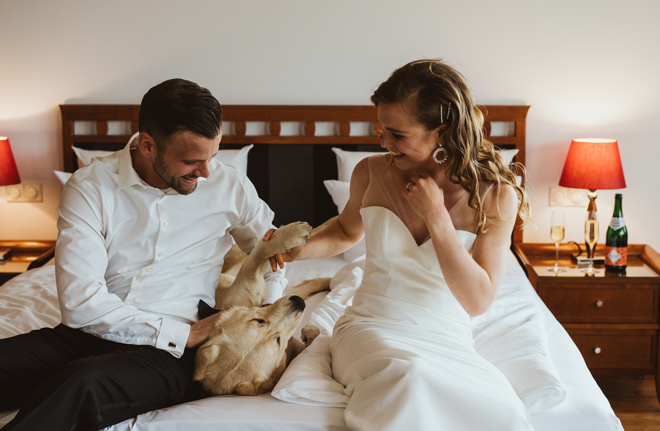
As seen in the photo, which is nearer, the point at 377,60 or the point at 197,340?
the point at 197,340

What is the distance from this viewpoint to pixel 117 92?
304 cm

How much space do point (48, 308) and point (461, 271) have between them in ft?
5.24

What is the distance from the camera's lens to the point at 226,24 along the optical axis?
2.95 meters

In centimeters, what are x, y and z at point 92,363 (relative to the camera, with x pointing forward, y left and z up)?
(117, 57, -36)

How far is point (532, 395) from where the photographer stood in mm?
1253

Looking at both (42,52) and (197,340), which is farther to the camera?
(42,52)

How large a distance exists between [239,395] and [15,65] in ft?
9.10

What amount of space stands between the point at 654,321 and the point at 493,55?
5.66ft

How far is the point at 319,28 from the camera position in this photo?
295cm

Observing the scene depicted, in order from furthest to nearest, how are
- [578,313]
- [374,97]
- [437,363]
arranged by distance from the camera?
[578,313] > [374,97] > [437,363]

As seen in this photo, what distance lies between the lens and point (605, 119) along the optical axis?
297 centimetres

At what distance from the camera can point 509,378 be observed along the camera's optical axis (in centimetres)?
135

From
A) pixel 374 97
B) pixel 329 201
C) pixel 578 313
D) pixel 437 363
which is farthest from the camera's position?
pixel 329 201

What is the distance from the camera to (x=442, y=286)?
142 cm

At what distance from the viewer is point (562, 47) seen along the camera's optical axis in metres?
2.92

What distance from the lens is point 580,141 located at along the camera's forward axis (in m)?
2.79

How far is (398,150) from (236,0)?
2.04 m

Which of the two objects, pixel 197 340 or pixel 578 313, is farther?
pixel 578 313

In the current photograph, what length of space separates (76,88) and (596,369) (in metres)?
3.42

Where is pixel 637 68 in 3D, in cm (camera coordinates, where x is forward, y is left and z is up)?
(291, -184, 88)

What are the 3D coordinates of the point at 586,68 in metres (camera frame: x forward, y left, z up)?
(2.94, -1.55, 0.89)

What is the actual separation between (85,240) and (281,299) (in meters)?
0.59
